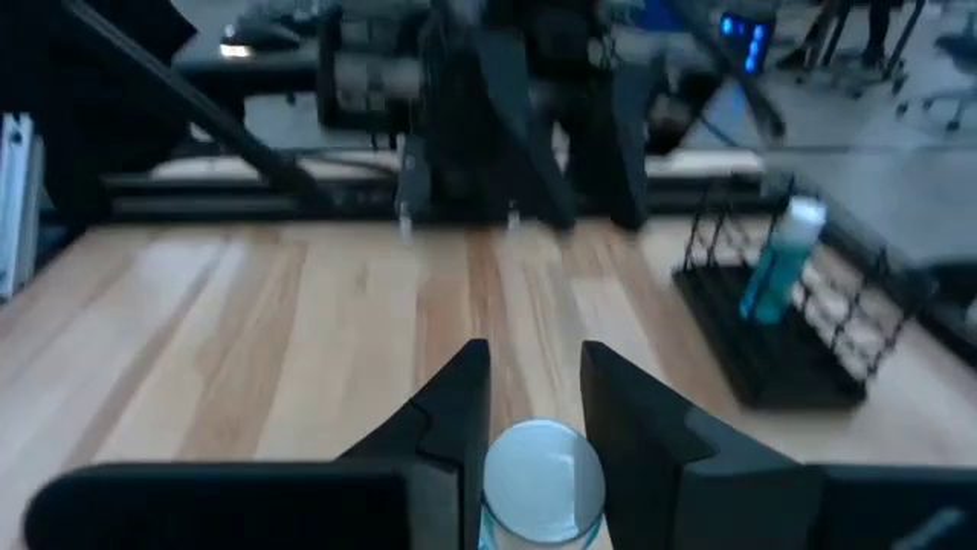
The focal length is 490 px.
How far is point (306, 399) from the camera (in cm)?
31.9
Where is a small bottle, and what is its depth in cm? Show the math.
Pixel: (768, 295)
Opposite edges: (757, 321), (810, 199)
Apparent size = sqrt((810 - 757)**2 + (321 - 199)**2) = 133 px
Real size ~ 9.5 cm
Depth = focal length * real size / apparent size = 490 * 9.5 / 133 = 35.0 cm
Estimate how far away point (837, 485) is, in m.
0.04
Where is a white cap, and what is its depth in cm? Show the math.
Pixel: (544, 474)
Opposite edges: (484, 482), (603, 482)
Apparent size = 603 - 484 = 119 px
Real size ~ 2.0 cm
Depth = focal length * real size / apparent size = 490 * 2.0 / 119 = 8.2 cm
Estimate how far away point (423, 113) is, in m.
0.20
